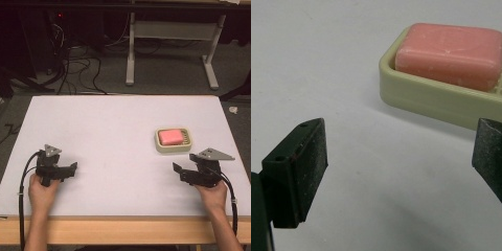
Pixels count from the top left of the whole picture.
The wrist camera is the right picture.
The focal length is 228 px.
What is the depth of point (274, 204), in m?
0.069
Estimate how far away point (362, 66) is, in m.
0.239
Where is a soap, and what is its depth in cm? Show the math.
Position in the image: (450, 49)
Edges: (401, 41), (501, 63)
Span in pixels = sqrt((501 - 401)**2 + (63 - 41)**2) = 102 px
Actual span ~ 7.4 cm
Depth = focal length * actual span / span in pixels = 228 * 7.4 / 102 = 16.5 cm
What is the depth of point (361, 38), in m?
0.275
